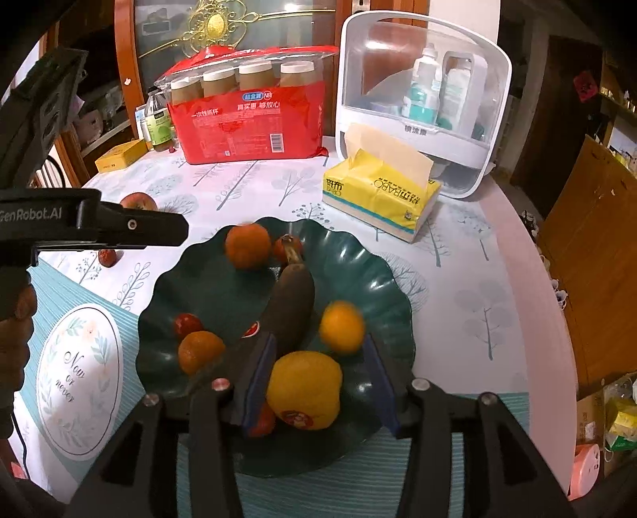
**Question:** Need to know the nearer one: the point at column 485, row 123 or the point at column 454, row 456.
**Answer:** The point at column 454, row 456

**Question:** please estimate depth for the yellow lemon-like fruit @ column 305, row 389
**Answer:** 5.1 inches

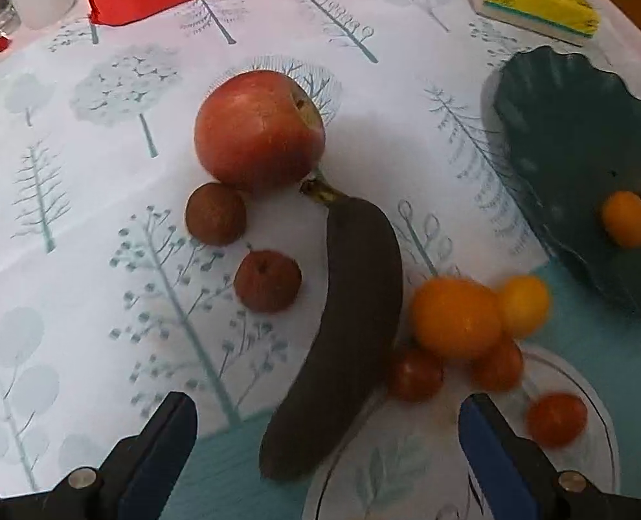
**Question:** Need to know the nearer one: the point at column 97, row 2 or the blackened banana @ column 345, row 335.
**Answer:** The blackened banana @ column 345, row 335

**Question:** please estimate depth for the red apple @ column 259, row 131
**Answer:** 6.7 inches

